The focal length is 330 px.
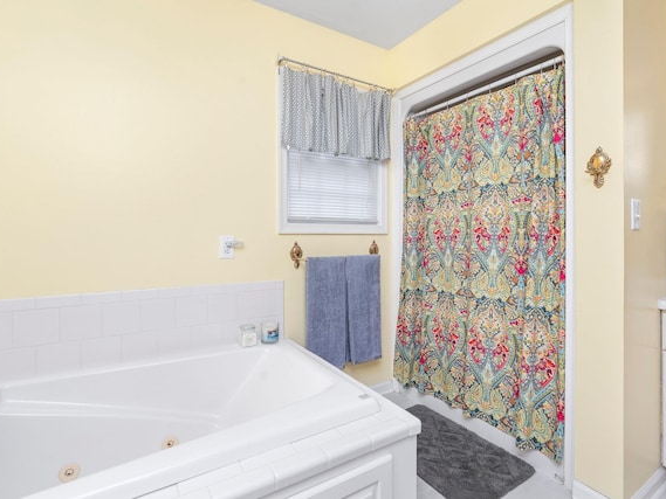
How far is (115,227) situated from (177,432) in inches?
40.1

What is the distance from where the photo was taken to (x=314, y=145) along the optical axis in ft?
6.65

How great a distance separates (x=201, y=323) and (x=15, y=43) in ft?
4.79

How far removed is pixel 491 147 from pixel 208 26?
66.1 inches

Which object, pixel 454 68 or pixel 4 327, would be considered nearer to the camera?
pixel 4 327

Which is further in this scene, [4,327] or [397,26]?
[397,26]

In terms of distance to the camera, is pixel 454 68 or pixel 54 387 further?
pixel 454 68

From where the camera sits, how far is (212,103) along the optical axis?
1.79m

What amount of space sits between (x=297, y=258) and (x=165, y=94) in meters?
1.12

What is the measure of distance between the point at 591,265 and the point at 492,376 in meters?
0.80

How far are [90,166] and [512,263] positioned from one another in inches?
83.7

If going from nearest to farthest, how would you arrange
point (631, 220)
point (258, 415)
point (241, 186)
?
point (631, 220) → point (258, 415) → point (241, 186)

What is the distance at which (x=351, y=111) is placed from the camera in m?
2.15

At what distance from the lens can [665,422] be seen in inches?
57.5

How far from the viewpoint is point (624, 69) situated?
126 centimetres

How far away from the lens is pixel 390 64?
238cm

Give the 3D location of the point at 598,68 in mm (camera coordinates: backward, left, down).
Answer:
(-1326, -1096, -748)

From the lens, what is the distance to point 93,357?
1.55 meters

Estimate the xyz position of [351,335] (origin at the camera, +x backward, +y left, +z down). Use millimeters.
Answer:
(-2166, -125, 574)

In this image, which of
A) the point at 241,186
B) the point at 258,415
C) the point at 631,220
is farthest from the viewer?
the point at 241,186

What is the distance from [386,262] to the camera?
242 centimetres

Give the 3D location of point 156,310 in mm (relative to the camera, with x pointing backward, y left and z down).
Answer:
(-1677, 896, 308)

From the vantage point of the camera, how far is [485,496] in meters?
1.48
